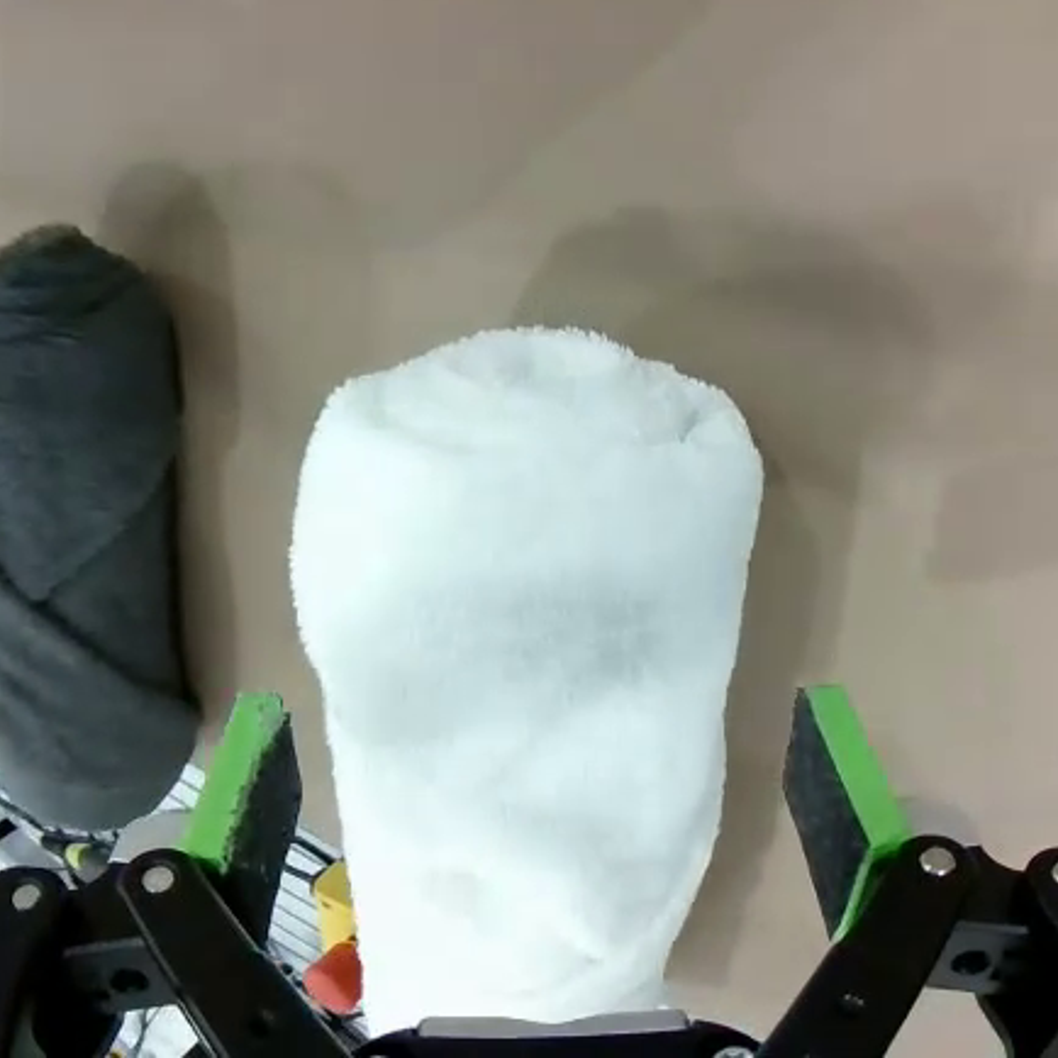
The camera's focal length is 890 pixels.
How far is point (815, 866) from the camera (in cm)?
11.9
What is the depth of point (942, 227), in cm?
15.5
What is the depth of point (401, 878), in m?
0.164
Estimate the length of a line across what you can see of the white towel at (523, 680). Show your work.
Real size ≈ 7.4 cm
Edge pixels: (320, 680), (727, 680)
Size in pixels = 727 - 320 = 407 px
